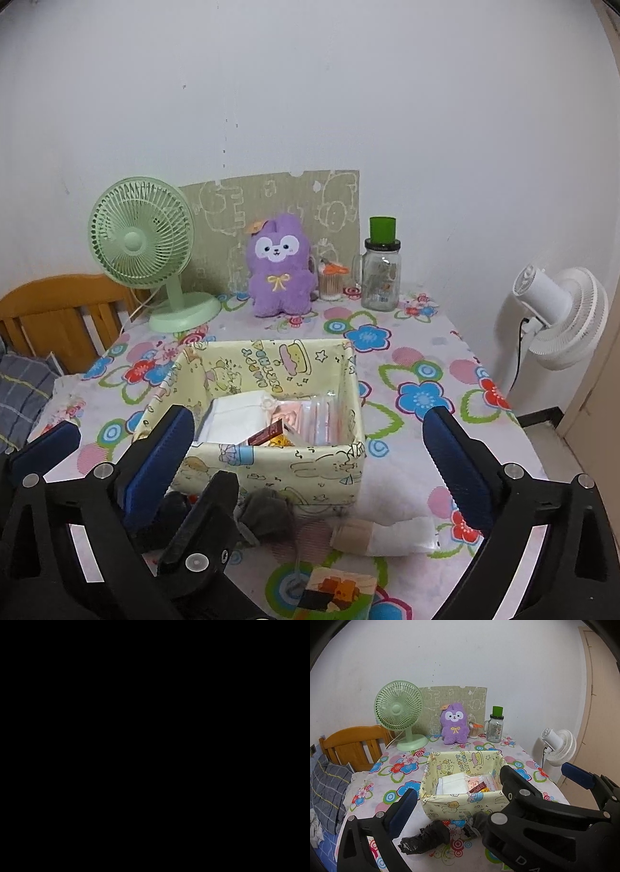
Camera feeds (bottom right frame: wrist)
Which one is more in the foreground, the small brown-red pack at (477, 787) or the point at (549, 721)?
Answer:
I'd say the small brown-red pack at (477, 787).
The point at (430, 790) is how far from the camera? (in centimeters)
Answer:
Estimated at 24.3cm.
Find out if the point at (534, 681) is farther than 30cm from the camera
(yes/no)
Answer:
yes
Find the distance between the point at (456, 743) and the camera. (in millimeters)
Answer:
I'd estimate 594mm.
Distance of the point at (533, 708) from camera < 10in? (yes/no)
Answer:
no
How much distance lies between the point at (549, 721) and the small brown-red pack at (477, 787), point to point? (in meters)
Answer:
About 0.885m apart.
